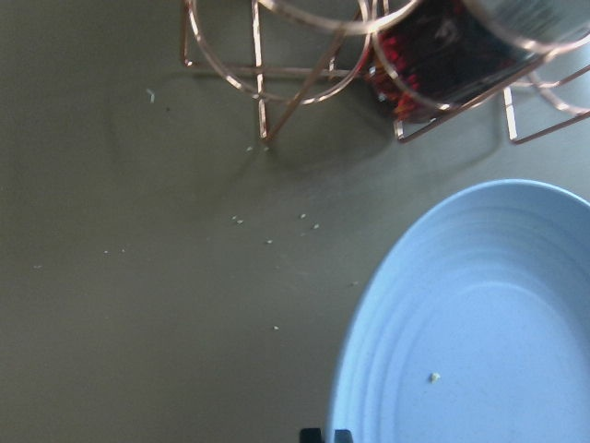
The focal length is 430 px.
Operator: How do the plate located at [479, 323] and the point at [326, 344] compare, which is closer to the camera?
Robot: The plate located at [479, 323] sits closer.
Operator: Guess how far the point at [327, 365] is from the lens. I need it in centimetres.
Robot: Close to 25 cm.
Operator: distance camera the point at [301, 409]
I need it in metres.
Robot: Approximately 0.24 m.
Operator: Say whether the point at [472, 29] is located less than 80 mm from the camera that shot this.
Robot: no
